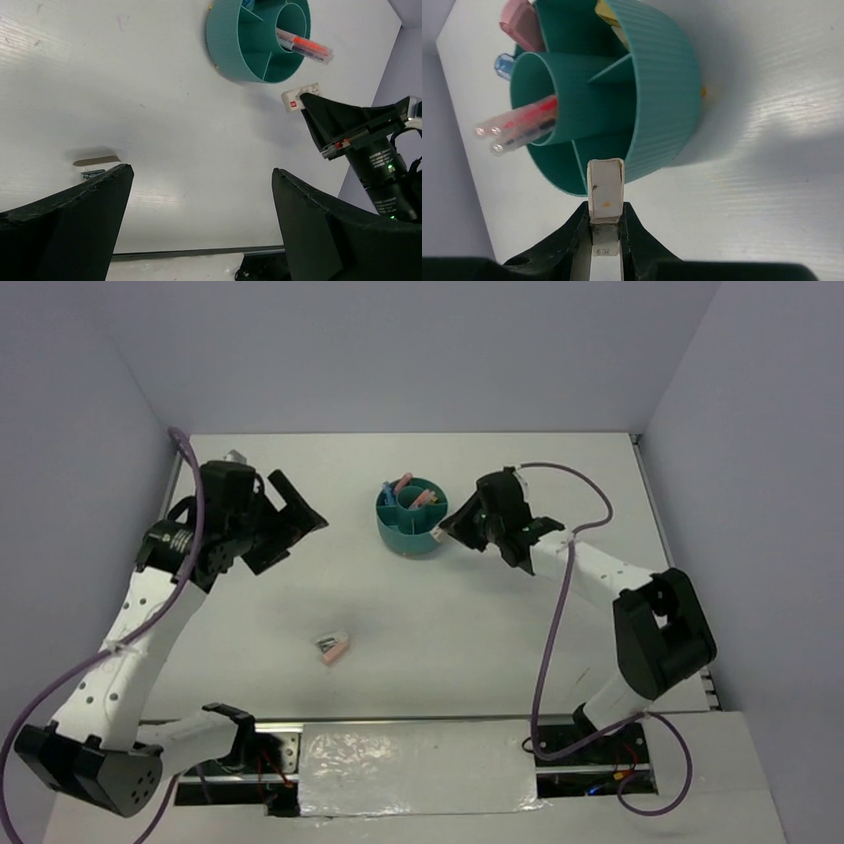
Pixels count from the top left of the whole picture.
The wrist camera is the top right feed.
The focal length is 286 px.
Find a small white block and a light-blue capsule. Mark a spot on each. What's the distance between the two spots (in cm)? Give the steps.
Small white block: pixel (605, 190), depth ≈ 12.6 cm
Light-blue capsule: pixel (504, 67), depth ≈ 23.2 cm
Difference in the image plane ≈ 12.9 cm
Depth difference = 23.2 - 12.6 = 10.6 cm
Total distance = √(difference in the image plane² + depth difference²) = √(12.9² + 10.6²) = 16.7 cm
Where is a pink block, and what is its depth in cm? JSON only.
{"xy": [520, 21], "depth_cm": 19.8}
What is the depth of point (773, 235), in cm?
21.6
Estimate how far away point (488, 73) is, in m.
0.50
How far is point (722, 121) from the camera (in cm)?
22.4
